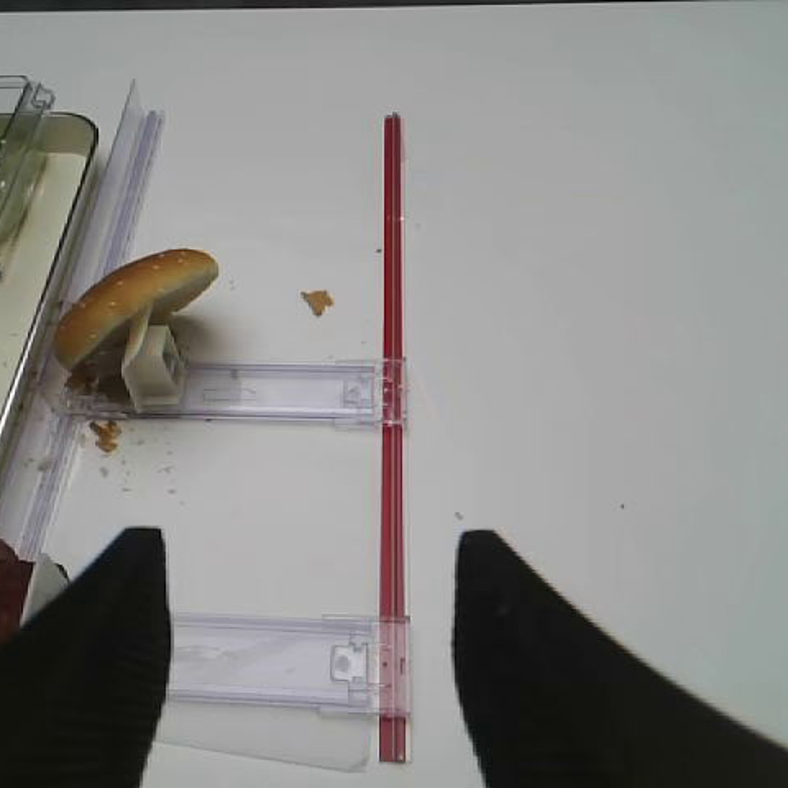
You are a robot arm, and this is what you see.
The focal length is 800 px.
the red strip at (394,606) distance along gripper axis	18.2 centimetres
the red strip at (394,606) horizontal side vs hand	right
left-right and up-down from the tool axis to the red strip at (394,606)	3.6 centimetres to the right and 14.6 centimetres down
